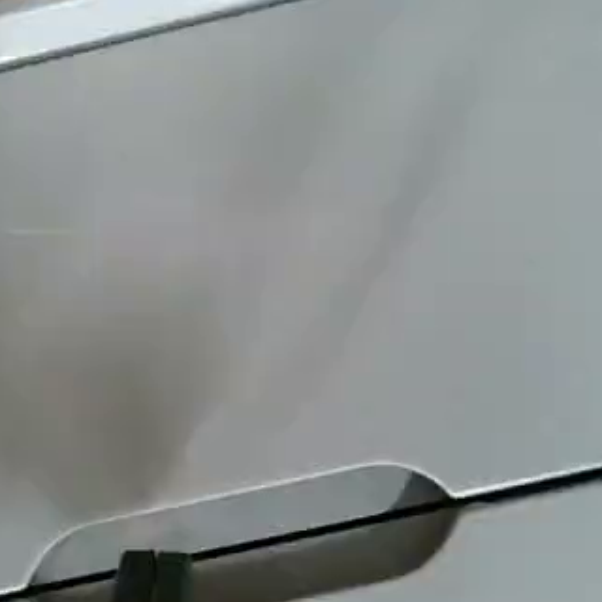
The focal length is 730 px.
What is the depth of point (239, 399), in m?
0.190
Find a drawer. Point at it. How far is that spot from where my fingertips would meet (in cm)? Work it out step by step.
Where the fingertips would meet: pixel (158, 589), depth ≈ 15.6 cm
Drawer: pixel (450, 221), depth ≈ 19.2 cm
Forward = object depth - fingertip depth = 19.2 - 15.6 = 3.6 cm
Right of the fingertips ≈ 7.5 cm
Down from the fingertips ≈ -8.5 cm
Straight-line distance = √(forward² + right² + down²) = √(3.6² + 7.5² + (-8.5)²) = 11.9 cm
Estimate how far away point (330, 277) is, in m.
0.194
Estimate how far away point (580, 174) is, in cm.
19.0
